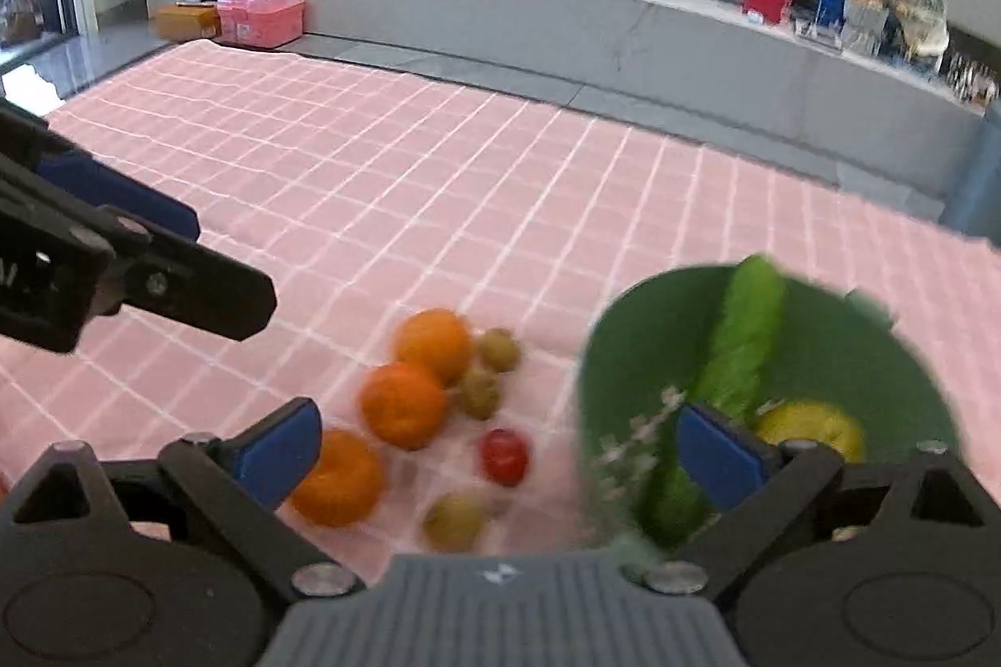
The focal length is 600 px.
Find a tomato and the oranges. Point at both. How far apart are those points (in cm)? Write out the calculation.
Tomato: pixel (504, 454), depth ≈ 28.0 cm
Oranges: pixel (402, 406), depth ≈ 27.9 cm
Gap across the image ≈ 5.4 cm
Depth gap = 28.0 - 27.9 = 0.1 cm
Distance = √(gap across the image² + depth gap²) = √(5.4² + 0.1²) = 5.4 cm
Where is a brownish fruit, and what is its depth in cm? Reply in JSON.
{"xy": [454, 516], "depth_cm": 25.0}
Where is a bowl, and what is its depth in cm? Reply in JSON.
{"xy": [904, 365], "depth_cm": 26.1}
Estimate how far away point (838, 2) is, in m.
1.501
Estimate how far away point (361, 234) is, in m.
0.441
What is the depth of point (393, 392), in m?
0.282
